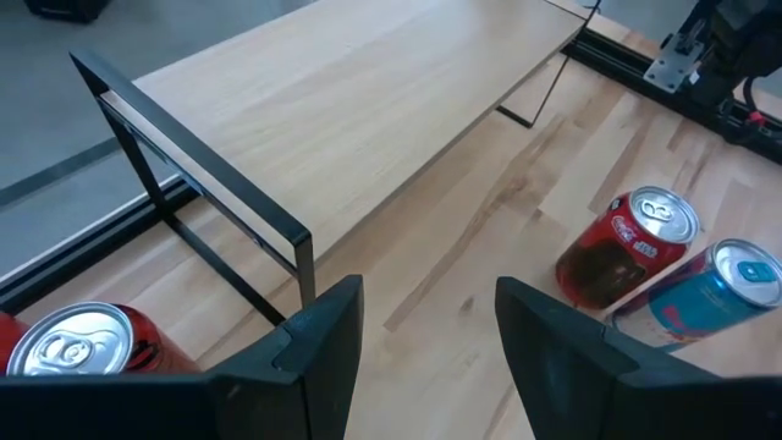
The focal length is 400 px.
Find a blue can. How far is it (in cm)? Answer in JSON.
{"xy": [721, 291], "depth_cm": 26.3}
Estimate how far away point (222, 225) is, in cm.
38.7
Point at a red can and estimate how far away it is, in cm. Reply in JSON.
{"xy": [637, 238], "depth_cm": 29.6}
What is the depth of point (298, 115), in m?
0.279
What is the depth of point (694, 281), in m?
0.279
